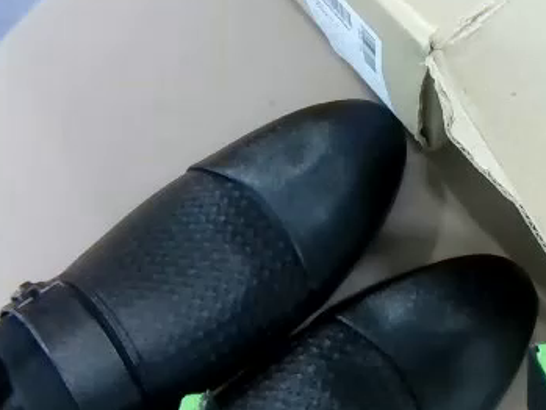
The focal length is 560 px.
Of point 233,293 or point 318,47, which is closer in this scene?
point 233,293

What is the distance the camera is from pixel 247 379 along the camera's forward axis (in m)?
0.211

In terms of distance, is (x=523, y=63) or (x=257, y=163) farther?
(x=257, y=163)

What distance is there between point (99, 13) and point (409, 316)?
240mm

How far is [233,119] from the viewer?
0.277 meters

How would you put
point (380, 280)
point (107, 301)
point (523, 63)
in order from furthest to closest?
1. point (380, 280)
2. point (107, 301)
3. point (523, 63)

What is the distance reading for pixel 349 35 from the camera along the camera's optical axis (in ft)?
0.664

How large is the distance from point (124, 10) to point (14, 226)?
137mm

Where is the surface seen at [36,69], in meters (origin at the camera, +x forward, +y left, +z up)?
(0.315, 0.143, 0.081)

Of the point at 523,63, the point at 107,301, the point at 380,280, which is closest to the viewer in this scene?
the point at 523,63

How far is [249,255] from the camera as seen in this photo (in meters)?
0.215

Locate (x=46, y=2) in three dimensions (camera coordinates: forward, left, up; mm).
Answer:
(322, 145, 126)

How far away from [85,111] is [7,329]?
145 mm

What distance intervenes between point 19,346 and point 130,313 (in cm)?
4.3

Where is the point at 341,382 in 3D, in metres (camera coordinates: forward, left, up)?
(0.203, -0.025, -0.066)

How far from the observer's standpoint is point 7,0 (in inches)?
57.25

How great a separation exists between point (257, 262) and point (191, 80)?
11.8 centimetres

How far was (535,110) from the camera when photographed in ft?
0.483

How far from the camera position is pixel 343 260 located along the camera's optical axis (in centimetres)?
22.6

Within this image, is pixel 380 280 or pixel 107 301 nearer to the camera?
pixel 107 301

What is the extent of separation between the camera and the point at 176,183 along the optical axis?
0.801ft

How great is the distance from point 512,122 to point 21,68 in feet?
0.942

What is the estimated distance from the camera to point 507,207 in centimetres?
23.8
